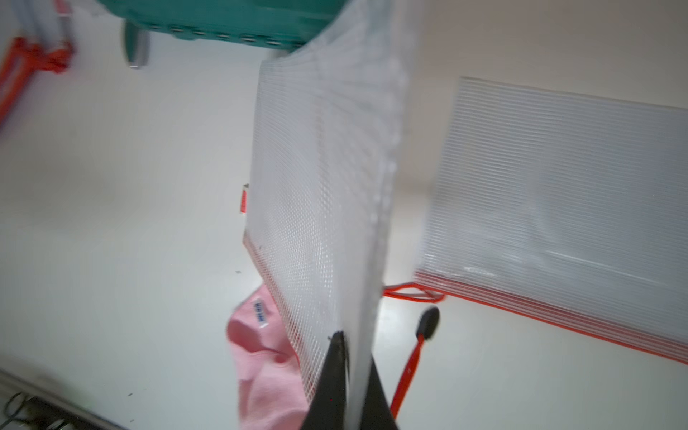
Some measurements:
In this image, the depth of pixel (565, 166) is roughly 19 cm.
Checking pixel (606, 195) against pixel (102, 85), the one with less depth is pixel (606, 195).
Along the camera's viewing axis, pixel (248, 141) is 24 cm out.
Pixel (142, 185) has a depth from the camera of 28 cm.
The estimated depth of pixel (539, 327) from the camera is 22 cm.
